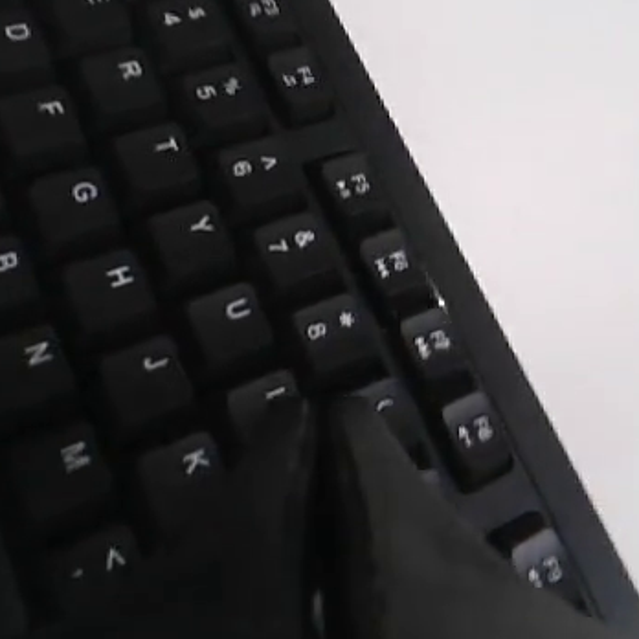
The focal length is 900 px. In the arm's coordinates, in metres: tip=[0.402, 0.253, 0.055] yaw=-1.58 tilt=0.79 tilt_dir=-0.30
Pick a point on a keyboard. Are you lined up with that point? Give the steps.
Keyboard: pixel (79, 201)
Spot straight below the gripper: (237, 541)
Gap right in the picture ~ -0.035 m
Gap up in the picture ~ 0.063 m
Picture right, in the arm's axes = (cos(yaw), sin(yaw)) = (cos(-1.58), sin(-1.58)) = (-0.009, -1.000)
Picture up, in the arm's axes = (-sin(yaw), cos(yaw)) = (1.000, -0.009)
Move = gap right * picture right + gap up * picture up = -0.035 * (-0.009, -1.000) + 0.063 * (1.000, -0.009) = (0.063, 0.034) m
Goal = tip + move = (0.402, 0.253) + (0.063, 0.034) = (0.465, 0.287) m
Length of the move = sqrt(0.063**2 + 0.034**2) = 0.072 m
Lined up (within 0.02 m)? 0.072 >= 0.02, so no
